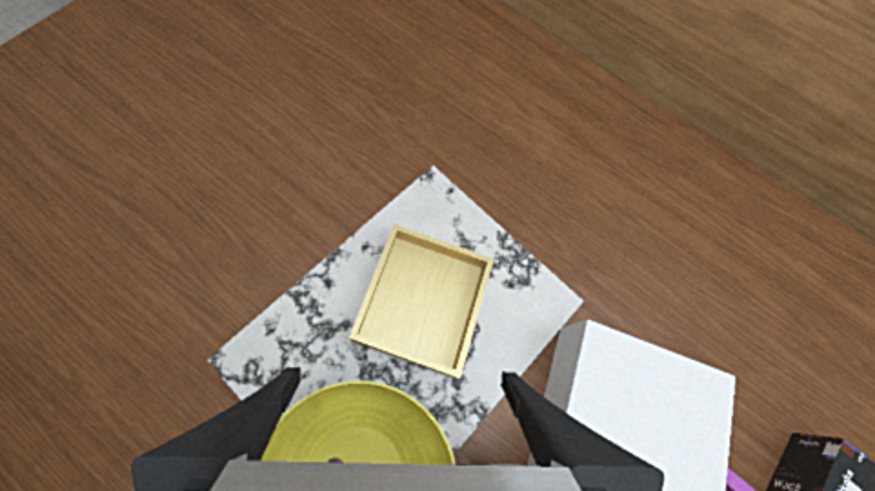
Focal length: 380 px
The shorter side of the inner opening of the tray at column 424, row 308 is 10.8 centimetres.
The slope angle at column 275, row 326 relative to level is 0 deg.
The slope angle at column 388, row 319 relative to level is 0 deg.
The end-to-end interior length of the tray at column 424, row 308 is 12.4 centimetres.
